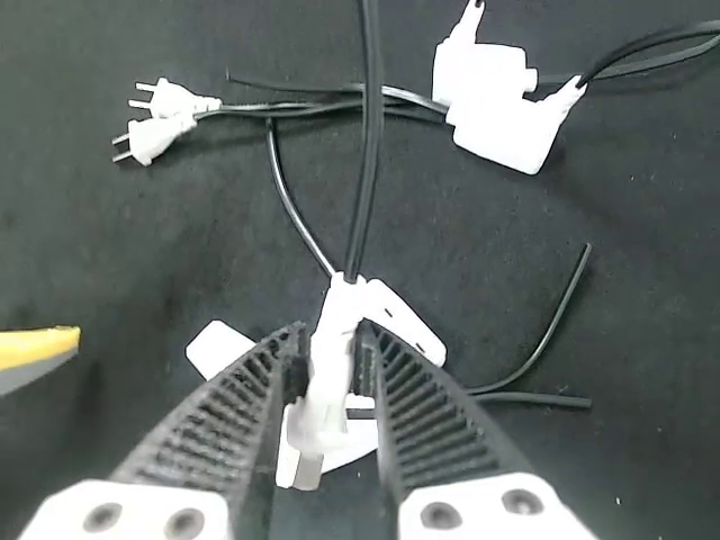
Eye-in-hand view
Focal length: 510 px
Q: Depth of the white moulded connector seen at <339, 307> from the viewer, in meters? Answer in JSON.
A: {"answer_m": 0.130}
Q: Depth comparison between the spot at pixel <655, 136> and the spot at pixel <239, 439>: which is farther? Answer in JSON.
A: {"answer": "spot at pixel <655, 136>"}
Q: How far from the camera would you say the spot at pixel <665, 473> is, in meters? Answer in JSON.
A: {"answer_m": 0.216}
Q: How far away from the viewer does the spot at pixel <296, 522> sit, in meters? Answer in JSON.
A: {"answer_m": 0.220}
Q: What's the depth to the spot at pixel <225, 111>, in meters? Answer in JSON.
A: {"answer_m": 0.296}
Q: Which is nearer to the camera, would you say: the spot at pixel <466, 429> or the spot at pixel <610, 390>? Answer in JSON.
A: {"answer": "spot at pixel <466, 429>"}
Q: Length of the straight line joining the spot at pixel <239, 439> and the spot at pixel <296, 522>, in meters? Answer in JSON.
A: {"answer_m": 0.151}
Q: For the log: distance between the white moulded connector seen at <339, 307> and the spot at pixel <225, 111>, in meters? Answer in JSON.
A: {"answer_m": 0.205}
